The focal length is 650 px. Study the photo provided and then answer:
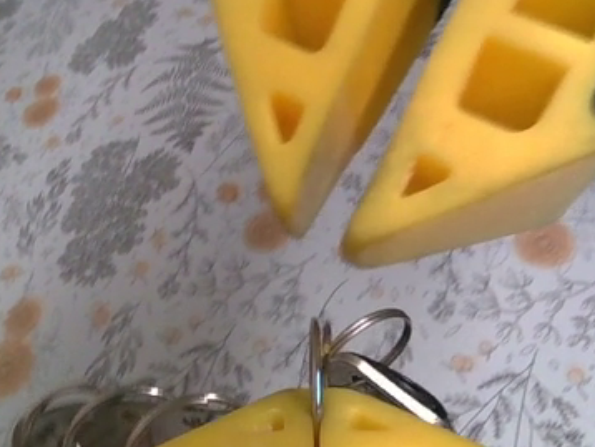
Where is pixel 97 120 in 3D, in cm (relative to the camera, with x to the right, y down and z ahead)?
(-19.6, -10.1, 63.0)

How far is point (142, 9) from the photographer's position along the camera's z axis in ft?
2.395

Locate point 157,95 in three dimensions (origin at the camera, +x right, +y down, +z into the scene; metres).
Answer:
(-0.139, -0.126, 0.633)

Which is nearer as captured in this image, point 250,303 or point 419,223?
point 419,223

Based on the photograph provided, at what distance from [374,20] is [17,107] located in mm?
668

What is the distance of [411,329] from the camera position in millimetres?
432

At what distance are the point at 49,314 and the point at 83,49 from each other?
13.16 inches

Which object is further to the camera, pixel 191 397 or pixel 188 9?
pixel 188 9

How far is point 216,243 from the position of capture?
0.511 metres

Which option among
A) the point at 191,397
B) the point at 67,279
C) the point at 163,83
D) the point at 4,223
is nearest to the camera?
the point at 191,397

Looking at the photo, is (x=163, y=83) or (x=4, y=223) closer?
(x=4, y=223)

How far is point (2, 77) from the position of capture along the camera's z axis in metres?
0.710

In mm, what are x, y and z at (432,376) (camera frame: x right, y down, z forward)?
(85, 96, 413)

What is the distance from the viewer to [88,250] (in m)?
0.535

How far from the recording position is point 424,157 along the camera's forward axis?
8.1 centimetres

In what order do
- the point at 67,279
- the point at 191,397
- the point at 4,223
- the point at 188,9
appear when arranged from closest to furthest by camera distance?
1. the point at 191,397
2. the point at 67,279
3. the point at 4,223
4. the point at 188,9

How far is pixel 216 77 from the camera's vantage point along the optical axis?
62.9 cm

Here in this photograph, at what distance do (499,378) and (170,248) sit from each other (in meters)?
0.264

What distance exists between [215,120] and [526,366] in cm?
34.2

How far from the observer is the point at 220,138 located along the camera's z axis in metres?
0.579

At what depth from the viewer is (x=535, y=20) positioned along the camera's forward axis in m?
0.083

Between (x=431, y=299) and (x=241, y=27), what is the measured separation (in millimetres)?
379

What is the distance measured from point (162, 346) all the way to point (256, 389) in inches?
3.19
